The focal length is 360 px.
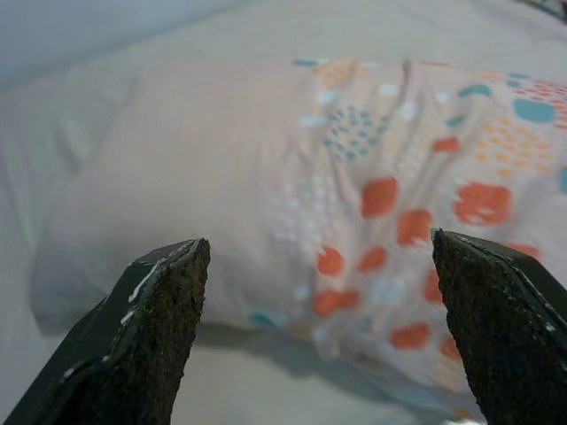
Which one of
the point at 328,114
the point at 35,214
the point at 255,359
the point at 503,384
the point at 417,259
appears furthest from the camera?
the point at 35,214

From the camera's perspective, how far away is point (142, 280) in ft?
0.241

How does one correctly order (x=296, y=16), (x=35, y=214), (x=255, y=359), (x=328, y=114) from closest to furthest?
(x=328, y=114) < (x=255, y=359) < (x=35, y=214) < (x=296, y=16)

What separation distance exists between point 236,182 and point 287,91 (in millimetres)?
116

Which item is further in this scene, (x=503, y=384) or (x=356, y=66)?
(x=356, y=66)

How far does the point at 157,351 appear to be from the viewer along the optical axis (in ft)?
0.232

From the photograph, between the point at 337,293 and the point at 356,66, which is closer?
the point at 337,293

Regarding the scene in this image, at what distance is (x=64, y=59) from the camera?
2.775 ft

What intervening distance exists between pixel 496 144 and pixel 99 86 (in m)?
0.823

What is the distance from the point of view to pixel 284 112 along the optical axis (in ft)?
1.069

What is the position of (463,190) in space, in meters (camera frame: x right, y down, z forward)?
(0.121, -0.015, 0.248)

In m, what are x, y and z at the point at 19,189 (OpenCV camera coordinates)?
(-0.451, -0.038, 0.598)

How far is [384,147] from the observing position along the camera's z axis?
0.911 feet

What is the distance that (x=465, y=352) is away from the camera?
0.088m

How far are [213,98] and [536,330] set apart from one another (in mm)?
350

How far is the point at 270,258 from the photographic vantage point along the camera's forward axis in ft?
0.893

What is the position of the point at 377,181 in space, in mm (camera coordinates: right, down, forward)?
(67, -23, 268)

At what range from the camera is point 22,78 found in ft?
2.758

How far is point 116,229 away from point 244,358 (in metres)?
0.180

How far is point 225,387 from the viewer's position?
35.7 centimetres

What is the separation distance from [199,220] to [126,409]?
9.16 inches

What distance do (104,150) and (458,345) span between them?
1.157 feet

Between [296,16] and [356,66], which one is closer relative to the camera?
[356,66]
